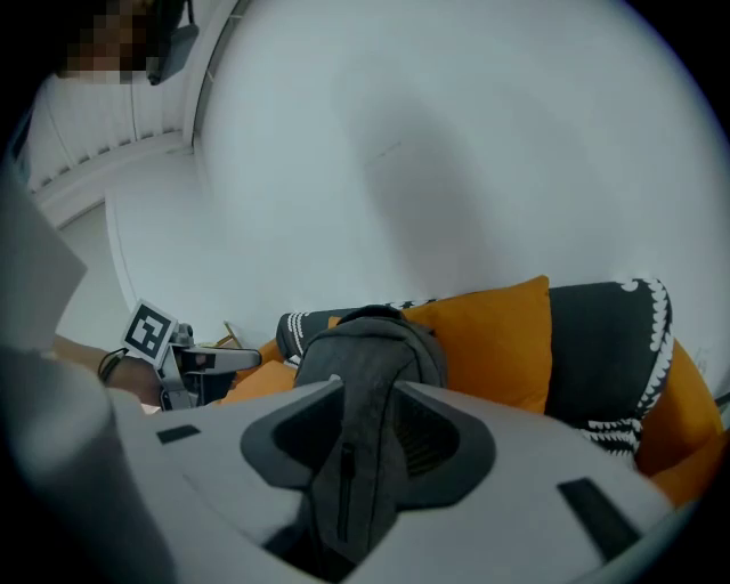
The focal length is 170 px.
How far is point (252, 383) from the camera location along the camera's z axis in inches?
30.67

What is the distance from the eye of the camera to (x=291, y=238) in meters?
0.628

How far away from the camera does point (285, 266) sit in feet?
2.359

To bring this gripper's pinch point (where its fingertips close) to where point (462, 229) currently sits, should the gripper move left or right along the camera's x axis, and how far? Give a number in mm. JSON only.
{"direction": "right", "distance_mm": 190}

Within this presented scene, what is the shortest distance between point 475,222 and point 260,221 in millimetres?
855

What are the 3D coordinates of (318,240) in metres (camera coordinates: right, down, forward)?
(-0.161, -0.176, 0.549)

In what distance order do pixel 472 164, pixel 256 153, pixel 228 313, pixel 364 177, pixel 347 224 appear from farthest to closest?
pixel 228 313 > pixel 256 153 > pixel 347 224 > pixel 364 177 > pixel 472 164

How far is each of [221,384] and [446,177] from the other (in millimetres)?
510

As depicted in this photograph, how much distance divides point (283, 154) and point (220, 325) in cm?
141.6

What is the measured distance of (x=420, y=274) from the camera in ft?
1.284

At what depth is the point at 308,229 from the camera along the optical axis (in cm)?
55.7

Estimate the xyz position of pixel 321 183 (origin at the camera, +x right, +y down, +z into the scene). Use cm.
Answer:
(-13.3, -31.7, 44.0)

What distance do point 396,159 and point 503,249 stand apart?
0.914 ft

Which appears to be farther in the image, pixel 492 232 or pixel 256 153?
pixel 256 153

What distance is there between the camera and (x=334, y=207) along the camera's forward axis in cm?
45.3

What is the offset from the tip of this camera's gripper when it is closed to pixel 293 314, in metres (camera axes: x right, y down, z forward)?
(-0.376, 0.059, 0.748)

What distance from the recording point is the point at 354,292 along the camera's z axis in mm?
555

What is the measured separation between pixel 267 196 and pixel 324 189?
1.167ft

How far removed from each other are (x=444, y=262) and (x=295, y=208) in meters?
0.513

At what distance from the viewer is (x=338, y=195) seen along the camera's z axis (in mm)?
429

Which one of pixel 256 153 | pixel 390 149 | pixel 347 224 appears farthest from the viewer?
pixel 256 153

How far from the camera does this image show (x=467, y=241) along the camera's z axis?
300 millimetres

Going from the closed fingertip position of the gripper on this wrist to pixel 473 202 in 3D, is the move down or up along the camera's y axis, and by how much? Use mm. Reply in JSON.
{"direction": "up", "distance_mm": 217}

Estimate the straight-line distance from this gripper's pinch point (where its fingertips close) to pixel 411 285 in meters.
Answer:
0.339

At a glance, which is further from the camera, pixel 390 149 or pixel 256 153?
pixel 256 153

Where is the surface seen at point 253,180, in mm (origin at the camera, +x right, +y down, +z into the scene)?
(-517, -512, 621)

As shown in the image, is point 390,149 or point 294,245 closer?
point 390,149
